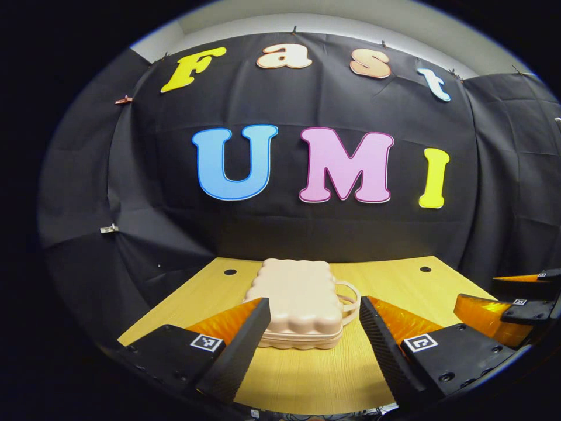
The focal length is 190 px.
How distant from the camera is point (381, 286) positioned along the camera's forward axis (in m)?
0.56

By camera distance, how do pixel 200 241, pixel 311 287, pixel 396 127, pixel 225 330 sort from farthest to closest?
pixel 200 241, pixel 396 127, pixel 311 287, pixel 225 330

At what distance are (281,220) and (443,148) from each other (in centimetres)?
82.7

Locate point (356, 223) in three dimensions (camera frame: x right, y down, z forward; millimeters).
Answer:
(304, 58, 709)

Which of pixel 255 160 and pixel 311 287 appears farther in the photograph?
pixel 255 160

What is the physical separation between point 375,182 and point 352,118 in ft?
0.98

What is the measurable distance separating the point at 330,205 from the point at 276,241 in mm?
281

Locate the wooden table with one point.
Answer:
[316, 374]

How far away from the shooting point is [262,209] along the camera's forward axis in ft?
2.40

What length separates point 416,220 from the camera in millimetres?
669

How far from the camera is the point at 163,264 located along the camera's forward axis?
77.6cm

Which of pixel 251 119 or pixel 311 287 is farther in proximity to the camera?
pixel 251 119

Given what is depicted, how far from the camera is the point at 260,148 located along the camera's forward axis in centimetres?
65.2

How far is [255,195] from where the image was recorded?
715 millimetres

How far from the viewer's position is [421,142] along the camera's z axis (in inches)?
22.52

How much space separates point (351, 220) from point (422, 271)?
43.2 centimetres

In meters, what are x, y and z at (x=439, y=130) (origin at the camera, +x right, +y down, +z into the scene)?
(0.687, -0.427, 0.540)

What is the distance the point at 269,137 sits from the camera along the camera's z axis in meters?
0.64
